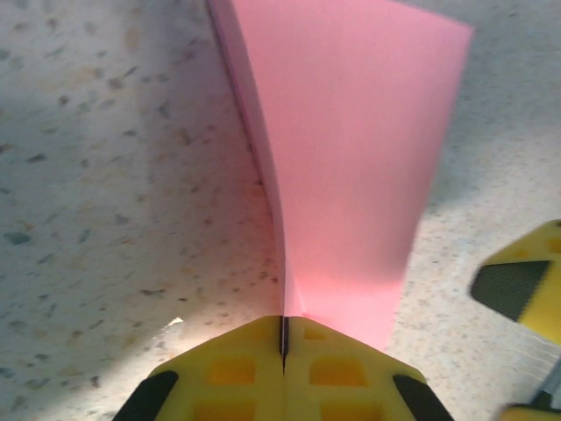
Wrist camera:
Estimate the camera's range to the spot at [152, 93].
That's 86 mm.

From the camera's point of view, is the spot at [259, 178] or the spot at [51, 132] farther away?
Looks like the spot at [259, 178].

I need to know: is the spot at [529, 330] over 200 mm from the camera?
yes

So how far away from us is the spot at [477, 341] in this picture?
Depth: 247 mm.

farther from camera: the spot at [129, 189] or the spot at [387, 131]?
The spot at [387, 131] is more distant.

